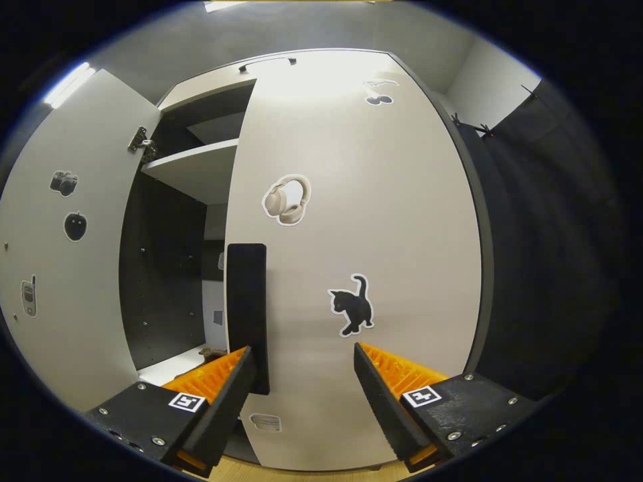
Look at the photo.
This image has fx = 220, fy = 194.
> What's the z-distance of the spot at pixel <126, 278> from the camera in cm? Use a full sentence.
The photo places the spot at pixel <126, 278> at a depth of 25.3 cm.
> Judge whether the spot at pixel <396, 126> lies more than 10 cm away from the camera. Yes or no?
yes
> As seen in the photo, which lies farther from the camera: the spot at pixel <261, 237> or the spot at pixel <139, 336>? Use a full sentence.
Given the spot at pixel <261, 237> and the spot at pixel <139, 336>, the farther one from the lens is the spot at pixel <139, 336>.
